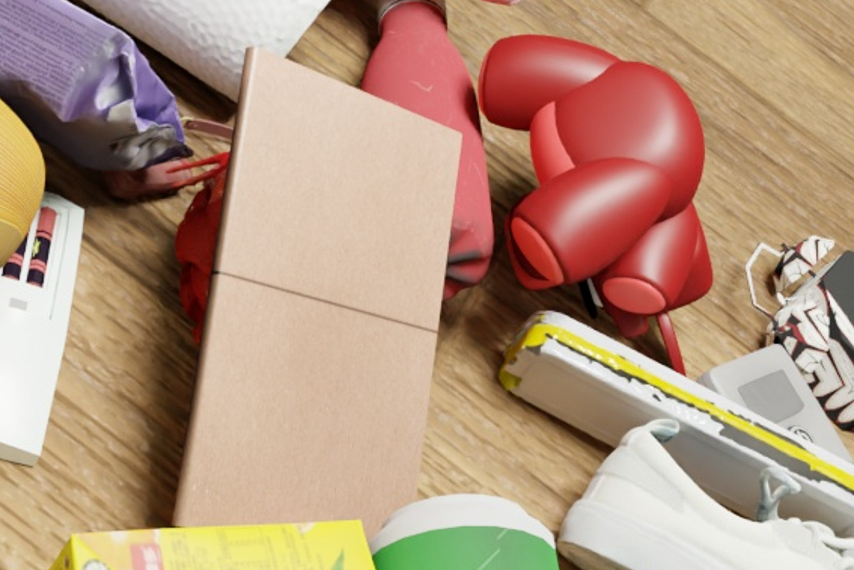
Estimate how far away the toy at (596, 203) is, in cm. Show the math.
Endpoints: (499, 40), (684, 371)
Physical size ≈ 21.3 cm
Apparent size = sqrt((684 - 499)^2 + (371 - 40)^2) = 379 px
Focal length ≈ 1380 px
Depth = focal length * physical size / apparent size = 1380 * 21.3 / 379 = 77.6 cm
